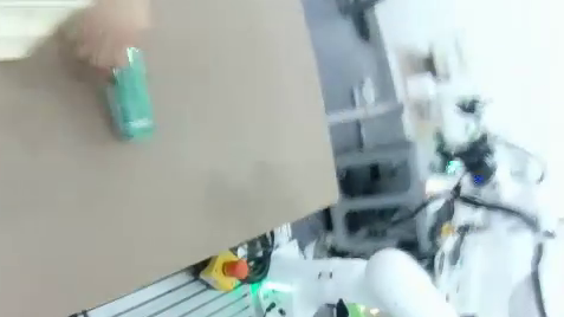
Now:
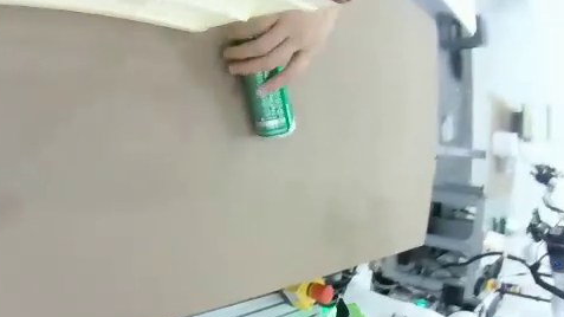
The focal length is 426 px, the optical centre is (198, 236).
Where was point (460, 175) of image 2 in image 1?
[391, 133]
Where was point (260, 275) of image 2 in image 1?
[150, 259]
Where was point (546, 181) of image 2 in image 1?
[472, 111]
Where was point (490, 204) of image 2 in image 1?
[422, 150]
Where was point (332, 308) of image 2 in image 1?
[262, 284]
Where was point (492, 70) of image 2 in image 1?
[398, 25]
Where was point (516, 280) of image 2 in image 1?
[472, 220]
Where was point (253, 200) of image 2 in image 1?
[121, 192]
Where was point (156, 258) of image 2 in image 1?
[35, 262]
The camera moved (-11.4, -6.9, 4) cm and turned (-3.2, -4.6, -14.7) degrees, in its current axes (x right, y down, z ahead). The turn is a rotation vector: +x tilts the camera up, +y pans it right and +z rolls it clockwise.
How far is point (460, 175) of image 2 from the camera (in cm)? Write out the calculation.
In image 1: (391, 133)
Lens distortion: too large to triangulate
Depth ≈ 388.1 cm
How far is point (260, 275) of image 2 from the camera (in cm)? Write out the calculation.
In image 1: (150, 259)
Lens distortion: small
Corrected for the turn = (150, 259) rotated by (3.2, 4.6, 14.7) degrees = (183, 227)
Disparity in x = 183 - 260 = -77 px
Pixels from centre = 183 - 198 = -15 px
Depth = (focal length * move right - pixels from centre * move ahead) / disparity = (426 * (-11.4) - (-15) * 4) / (-77) = (-4856.4 - (-60)) / (-77) = -4796.4 / (-77) = 62.3 cm
